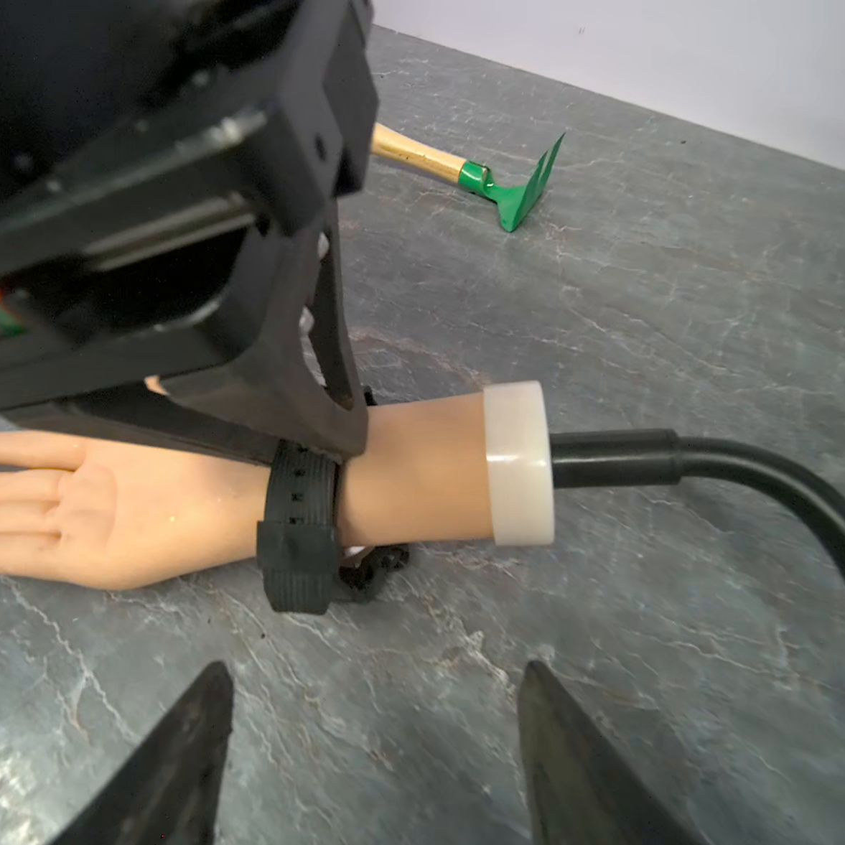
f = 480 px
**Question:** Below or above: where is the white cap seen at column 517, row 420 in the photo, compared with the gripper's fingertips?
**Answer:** above

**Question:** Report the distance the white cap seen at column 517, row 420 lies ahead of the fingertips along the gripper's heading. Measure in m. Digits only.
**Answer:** 0.062

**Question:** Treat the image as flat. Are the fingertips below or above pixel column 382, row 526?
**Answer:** below

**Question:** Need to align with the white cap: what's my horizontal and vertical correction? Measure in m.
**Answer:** 0.041 right; 0.025 up

